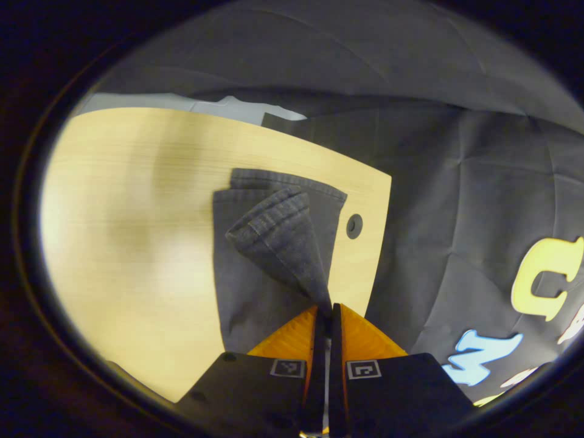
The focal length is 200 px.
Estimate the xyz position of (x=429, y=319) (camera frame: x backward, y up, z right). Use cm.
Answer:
(-47.8, -42.3, 47.4)

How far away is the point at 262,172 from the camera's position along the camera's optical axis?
0.262 metres

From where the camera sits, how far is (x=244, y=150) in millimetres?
253

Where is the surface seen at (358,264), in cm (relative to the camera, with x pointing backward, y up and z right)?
(-48.5, -14.1, 17.6)

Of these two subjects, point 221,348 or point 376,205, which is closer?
point 221,348

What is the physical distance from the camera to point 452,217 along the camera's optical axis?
50.5 cm

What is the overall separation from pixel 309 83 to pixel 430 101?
594 millimetres

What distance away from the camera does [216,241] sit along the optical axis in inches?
9.44

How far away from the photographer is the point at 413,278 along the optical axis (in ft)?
1.860

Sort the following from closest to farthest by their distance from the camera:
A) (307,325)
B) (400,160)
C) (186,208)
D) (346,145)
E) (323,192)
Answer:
(307,325) < (186,208) < (323,192) < (400,160) < (346,145)

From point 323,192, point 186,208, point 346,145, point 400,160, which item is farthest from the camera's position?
point 346,145

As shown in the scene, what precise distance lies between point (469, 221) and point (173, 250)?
79.3 cm

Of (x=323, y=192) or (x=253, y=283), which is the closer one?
(x=253, y=283)

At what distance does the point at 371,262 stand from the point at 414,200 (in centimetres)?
34.3

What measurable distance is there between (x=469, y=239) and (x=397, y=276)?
1.032 feet

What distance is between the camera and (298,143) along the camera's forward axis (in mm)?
304

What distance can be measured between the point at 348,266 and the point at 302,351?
0.412 m

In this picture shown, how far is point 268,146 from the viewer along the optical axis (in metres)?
0.273

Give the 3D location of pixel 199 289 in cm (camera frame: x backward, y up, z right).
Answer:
(-23.8, -11.0, -13.8)

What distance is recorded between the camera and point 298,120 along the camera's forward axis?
1310 mm

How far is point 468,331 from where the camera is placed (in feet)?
1.131

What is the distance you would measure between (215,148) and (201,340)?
1.092 feet

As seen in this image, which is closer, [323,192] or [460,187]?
[323,192]
